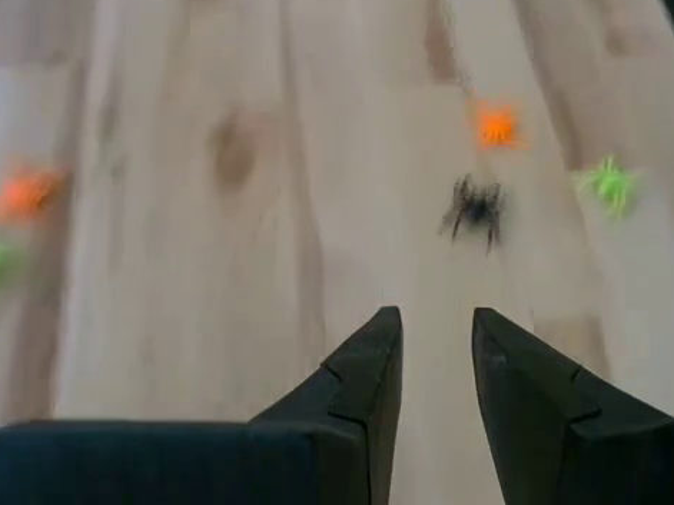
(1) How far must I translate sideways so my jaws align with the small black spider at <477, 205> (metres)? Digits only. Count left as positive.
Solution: -0.025
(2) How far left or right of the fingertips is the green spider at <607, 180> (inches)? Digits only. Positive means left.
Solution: -3.6
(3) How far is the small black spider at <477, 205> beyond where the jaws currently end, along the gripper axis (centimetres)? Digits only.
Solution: 11.1
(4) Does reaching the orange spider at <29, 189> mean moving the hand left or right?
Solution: left
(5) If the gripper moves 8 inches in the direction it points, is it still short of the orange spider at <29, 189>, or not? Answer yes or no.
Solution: no
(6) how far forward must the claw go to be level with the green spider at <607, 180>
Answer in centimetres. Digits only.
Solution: 12.7
